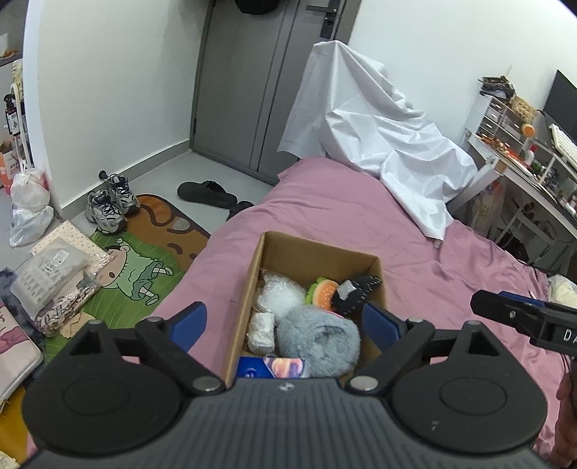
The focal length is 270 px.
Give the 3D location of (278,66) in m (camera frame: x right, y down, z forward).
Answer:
(-0.035, -0.839, 1.097)

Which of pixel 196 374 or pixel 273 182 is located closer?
pixel 196 374

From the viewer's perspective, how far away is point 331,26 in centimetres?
88.4

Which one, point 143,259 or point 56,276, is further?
point 143,259

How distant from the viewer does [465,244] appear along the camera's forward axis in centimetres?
57.8

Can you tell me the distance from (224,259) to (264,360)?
184mm

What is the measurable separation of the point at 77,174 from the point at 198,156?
78.7cm

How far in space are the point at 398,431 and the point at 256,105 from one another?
56.69 inches

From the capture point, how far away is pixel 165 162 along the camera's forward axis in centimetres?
141.7

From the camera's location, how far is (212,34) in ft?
3.599

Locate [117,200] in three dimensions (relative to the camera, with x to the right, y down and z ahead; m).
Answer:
(-0.710, -0.170, 0.968)

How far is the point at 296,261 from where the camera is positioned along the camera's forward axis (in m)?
0.353

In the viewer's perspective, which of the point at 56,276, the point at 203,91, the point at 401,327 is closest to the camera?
the point at 401,327

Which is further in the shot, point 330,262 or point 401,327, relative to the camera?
point 330,262

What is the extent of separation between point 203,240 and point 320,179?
602 millimetres

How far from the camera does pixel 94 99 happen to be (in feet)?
2.596

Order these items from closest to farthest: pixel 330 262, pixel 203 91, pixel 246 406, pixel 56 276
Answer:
pixel 246 406
pixel 330 262
pixel 56 276
pixel 203 91

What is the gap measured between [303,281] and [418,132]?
2.526 feet

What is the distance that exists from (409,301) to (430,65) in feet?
3.275

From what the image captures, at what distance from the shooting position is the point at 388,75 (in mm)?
921

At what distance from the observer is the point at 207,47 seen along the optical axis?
1157 mm

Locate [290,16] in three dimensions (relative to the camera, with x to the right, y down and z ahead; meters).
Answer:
(0.022, -1.037, 0.920)

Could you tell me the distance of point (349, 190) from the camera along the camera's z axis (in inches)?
24.76
